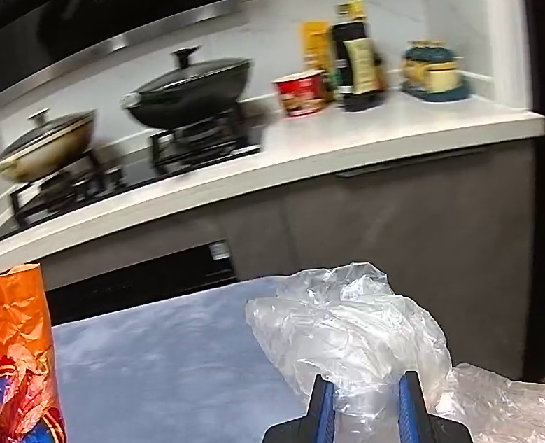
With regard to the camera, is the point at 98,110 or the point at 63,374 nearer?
the point at 63,374

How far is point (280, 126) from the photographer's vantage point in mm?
1034

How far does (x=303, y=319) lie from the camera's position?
132mm

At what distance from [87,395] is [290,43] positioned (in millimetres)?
1088

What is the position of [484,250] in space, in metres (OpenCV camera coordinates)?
(0.441, 0.053, 0.835)

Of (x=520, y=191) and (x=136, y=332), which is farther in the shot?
(x=520, y=191)

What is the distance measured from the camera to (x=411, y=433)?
0.264 ft

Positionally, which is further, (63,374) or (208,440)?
(63,374)

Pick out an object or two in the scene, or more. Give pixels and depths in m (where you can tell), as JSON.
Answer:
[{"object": "table", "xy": [154, 371], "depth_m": 0.431}, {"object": "clear plastic bag", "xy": [351, 334]}]

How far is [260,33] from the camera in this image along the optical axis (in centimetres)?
120.4

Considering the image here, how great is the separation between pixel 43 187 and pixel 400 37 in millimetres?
1102

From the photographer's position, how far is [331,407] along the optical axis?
0.324 ft

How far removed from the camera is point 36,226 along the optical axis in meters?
0.898

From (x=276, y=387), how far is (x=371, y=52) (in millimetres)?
856

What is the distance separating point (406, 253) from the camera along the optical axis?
83.6cm

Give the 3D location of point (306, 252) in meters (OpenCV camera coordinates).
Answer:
(0.064, 0.059, 0.833)

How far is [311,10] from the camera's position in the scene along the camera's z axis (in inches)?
46.26

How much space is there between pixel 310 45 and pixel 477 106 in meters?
0.523
